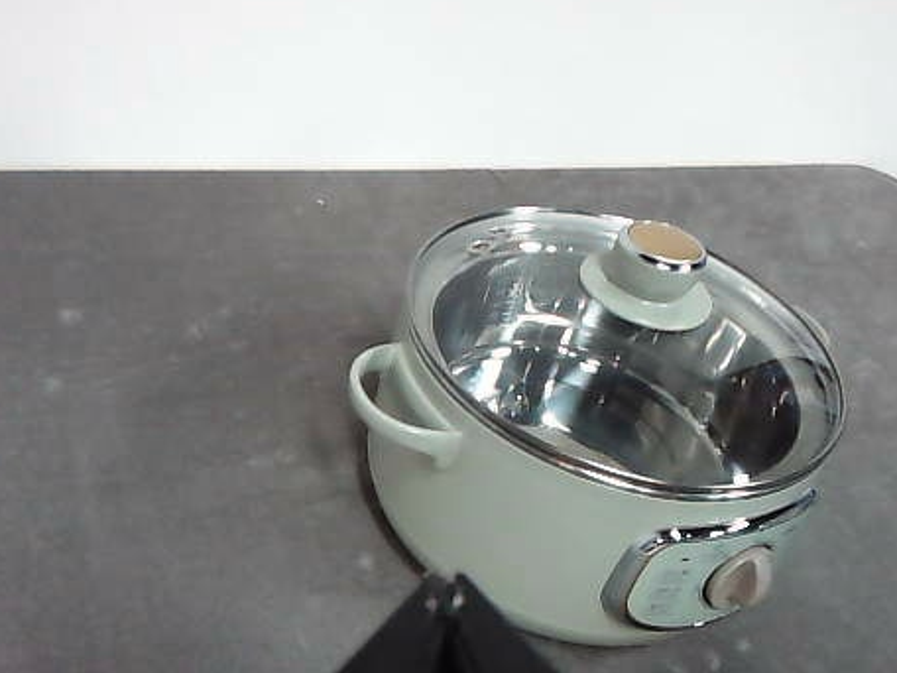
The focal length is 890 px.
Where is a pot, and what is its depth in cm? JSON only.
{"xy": [602, 418], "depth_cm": 58.2}
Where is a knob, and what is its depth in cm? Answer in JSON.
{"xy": [738, 581], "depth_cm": 42.8}
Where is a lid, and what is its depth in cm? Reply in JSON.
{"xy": [545, 353], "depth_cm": 56.6}
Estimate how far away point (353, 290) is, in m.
0.691
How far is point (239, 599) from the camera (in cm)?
46.7
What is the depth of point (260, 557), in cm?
48.9
